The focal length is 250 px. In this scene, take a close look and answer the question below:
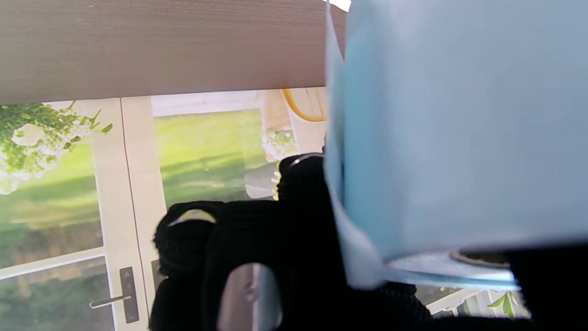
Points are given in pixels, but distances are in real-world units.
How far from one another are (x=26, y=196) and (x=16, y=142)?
0.244 ft

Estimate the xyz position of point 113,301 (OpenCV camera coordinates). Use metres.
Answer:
(-0.252, 0.187, 0.334)

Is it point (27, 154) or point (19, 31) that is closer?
point (19, 31)

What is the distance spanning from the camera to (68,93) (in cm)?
32.7

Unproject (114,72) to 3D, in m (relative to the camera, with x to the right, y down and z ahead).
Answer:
(-0.221, -0.108, 0.297)

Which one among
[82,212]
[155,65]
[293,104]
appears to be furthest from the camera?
[293,104]

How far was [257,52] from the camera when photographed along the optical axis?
1.028ft

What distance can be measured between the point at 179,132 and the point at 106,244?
185 mm

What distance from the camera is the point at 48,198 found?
33.5 centimetres

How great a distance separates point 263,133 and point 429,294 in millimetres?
399

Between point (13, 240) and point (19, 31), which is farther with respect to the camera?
point (13, 240)

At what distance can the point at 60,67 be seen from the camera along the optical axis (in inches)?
10.37

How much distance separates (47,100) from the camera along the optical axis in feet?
1.091

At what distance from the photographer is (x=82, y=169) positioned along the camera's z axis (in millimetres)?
351

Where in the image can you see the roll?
(450,137)

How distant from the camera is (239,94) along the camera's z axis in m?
0.434

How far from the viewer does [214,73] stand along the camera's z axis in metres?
0.349

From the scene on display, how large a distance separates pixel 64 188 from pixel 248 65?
12.05 inches
